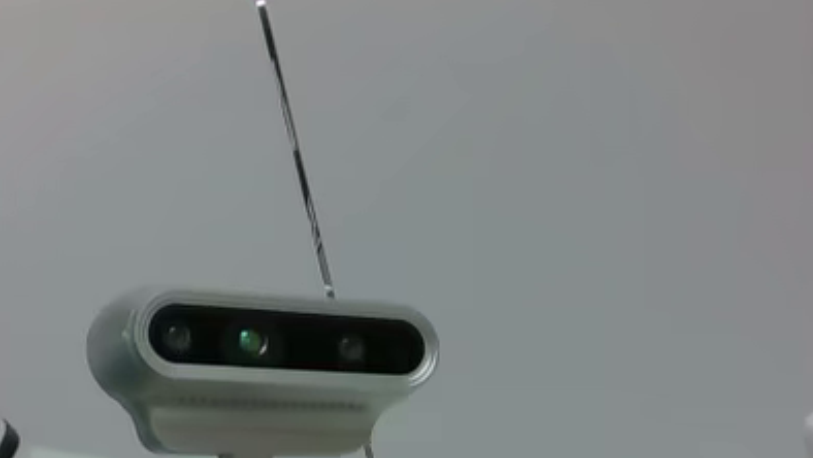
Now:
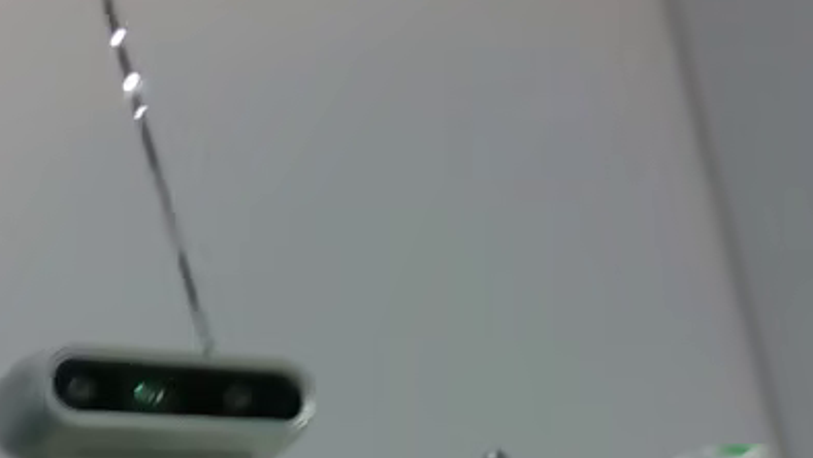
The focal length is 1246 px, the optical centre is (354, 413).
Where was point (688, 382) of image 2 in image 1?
out of view
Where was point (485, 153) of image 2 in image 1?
[632, 57]
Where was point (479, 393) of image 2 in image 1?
[605, 312]
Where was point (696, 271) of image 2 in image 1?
out of view
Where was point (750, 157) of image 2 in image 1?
out of view
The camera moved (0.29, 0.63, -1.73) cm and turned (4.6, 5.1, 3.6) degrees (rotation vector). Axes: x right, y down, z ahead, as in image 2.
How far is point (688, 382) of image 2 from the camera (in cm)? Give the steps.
In image 1: out of view, so can't triangulate
Depth ≈ 85.2 cm
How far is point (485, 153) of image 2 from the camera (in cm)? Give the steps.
In image 1: (632, 57)
Lens distortion: small
Corrected for the turn = (632, 57) rotated by (-4.6, -5.1, -3.6) degrees = (494, 155)
Disparity in x = 494 - 485 = 9 px, too small to triangulate
Depth ≈ 82.7 cm
